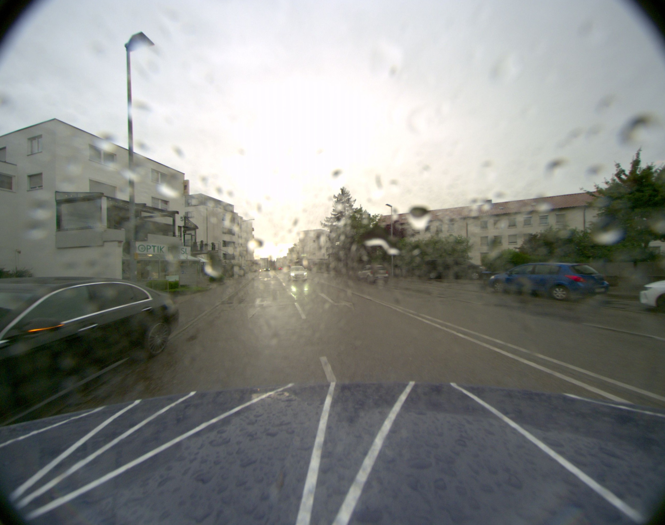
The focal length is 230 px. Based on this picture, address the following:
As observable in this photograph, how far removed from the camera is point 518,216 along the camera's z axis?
36.4 meters

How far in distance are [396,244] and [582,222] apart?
2841 centimetres

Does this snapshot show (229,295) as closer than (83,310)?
No

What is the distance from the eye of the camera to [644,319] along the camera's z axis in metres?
6.92

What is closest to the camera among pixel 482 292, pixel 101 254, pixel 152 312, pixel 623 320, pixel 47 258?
pixel 152 312

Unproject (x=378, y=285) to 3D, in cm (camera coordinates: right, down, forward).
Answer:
(331, 148, 1738)

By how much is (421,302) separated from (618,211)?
23829mm

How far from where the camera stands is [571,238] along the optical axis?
1939 centimetres

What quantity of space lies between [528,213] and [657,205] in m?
20.8

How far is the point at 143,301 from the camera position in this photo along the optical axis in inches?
163

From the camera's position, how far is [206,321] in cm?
753

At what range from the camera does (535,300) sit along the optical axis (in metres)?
10.3

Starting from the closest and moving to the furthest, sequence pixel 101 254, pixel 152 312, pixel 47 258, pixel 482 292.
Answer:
pixel 152 312, pixel 482 292, pixel 101 254, pixel 47 258

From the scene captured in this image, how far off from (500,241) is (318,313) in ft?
134

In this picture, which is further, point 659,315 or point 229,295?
point 229,295

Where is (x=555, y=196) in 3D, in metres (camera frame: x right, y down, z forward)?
(35.90, -11.05, 37.78)

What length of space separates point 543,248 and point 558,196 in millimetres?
26525

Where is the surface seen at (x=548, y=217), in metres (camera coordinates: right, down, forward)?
(31.96, -7.11, 34.82)

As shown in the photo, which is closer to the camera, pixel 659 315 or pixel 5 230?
pixel 659 315

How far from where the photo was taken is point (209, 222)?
4815 cm

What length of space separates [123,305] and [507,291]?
14.2 meters

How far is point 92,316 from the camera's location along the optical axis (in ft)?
10.4

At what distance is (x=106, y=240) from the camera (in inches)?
646
